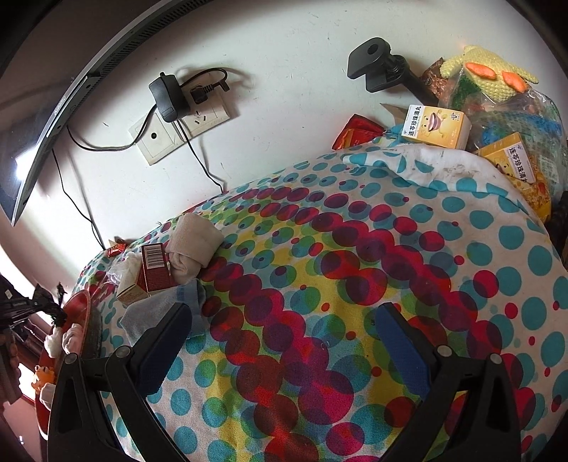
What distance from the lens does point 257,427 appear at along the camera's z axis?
100 millimetres

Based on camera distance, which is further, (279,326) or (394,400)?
(279,326)

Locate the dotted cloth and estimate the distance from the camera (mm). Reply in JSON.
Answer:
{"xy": [320, 284], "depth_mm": 165}

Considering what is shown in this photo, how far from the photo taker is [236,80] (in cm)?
25.6

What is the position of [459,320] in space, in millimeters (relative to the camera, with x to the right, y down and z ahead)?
(110, 50, 97)

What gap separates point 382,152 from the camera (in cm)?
21.2

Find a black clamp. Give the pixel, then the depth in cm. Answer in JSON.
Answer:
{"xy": [376, 66], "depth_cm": 18.7}

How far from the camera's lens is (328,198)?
244mm

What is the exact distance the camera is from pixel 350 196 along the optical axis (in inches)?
9.09

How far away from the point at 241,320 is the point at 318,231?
0.108 m

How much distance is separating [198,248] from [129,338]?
0.122 m

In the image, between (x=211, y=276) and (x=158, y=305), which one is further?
(x=211, y=276)

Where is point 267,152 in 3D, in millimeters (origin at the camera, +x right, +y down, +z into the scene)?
(-25, -146, 338)

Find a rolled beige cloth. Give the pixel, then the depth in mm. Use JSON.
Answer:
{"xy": [192, 249], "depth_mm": 220}

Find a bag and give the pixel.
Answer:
(58, 315)

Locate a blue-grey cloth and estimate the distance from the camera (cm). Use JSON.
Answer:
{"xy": [149, 310], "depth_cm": 16.5}

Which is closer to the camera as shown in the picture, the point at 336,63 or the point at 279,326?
the point at 279,326

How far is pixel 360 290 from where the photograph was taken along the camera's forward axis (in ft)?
0.482

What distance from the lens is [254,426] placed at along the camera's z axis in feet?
0.332

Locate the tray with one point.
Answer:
[76, 309]

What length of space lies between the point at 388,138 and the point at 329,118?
0.097 metres

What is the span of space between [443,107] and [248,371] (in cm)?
38.9

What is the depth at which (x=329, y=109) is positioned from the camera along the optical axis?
294 millimetres
